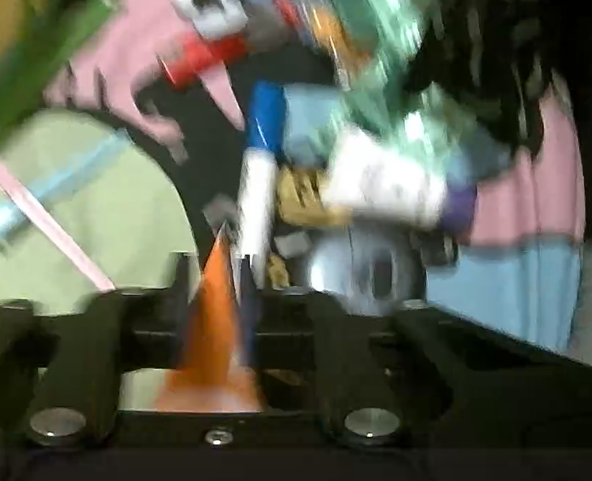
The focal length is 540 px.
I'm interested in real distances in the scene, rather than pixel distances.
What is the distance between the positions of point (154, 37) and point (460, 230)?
0.199 metres

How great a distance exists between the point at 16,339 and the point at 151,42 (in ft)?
0.802

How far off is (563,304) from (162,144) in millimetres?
226

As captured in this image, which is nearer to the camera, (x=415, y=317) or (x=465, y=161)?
(x=415, y=317)

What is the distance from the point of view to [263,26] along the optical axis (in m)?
0.288

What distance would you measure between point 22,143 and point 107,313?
0.681 ft

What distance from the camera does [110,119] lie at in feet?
0.871

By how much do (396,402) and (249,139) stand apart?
0.210m

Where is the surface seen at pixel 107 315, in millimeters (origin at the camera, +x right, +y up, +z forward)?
(-33, -14, 92)

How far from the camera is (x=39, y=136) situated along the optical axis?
0.847 feet

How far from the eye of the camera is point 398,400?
71mm

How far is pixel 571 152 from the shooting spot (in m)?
0.279

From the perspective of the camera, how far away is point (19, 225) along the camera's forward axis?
241 mm

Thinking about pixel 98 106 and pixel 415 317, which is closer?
pixel 415 317

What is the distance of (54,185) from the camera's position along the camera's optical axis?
0.822 feet

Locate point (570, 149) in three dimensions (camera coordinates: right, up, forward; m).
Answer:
(0.161, 0.045, 0.280)

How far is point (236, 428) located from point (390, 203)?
202mm

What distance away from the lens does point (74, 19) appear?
0.285 meters

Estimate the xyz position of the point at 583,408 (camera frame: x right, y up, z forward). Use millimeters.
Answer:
(41, -25, 65)

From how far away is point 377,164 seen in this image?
259 millimetres

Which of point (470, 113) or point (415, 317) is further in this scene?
point (470, 113)
